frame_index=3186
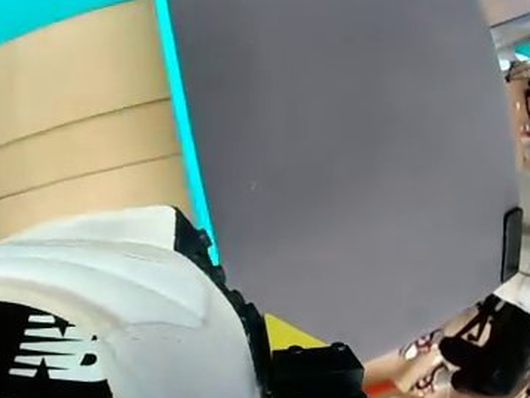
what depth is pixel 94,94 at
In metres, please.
0.31

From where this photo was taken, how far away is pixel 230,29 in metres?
0.35

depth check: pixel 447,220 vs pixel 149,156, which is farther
pixel 447,220

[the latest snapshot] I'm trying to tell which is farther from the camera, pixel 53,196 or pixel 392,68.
pixel 392,68

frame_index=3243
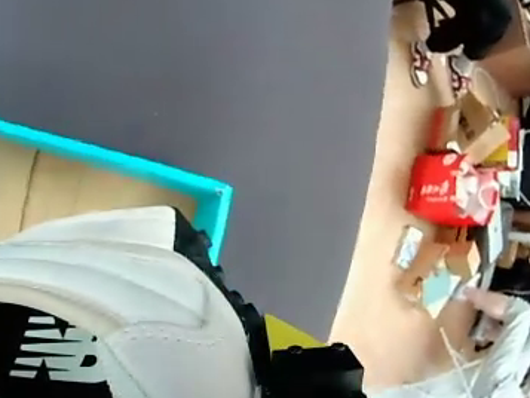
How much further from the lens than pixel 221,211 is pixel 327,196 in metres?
0.19

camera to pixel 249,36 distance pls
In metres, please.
0.39

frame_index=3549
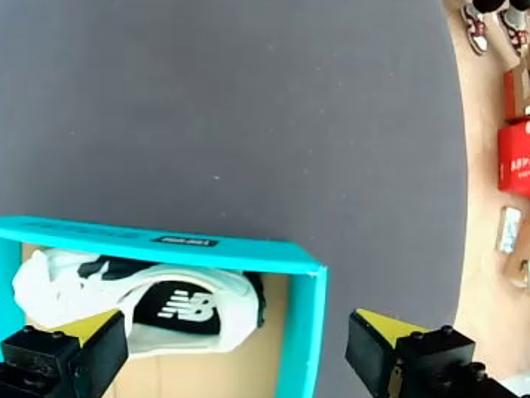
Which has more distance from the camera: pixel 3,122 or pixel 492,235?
pixel 492,235

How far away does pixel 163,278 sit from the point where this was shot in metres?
0.25

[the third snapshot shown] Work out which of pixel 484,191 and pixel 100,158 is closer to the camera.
pixel 100,158

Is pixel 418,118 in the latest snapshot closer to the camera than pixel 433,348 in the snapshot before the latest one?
Yep.

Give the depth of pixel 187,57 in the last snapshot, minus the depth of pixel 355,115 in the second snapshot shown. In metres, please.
-0.10

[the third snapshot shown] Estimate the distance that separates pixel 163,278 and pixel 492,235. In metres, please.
1.41

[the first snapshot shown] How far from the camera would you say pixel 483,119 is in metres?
0.47

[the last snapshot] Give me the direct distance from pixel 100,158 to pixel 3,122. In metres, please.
0.20

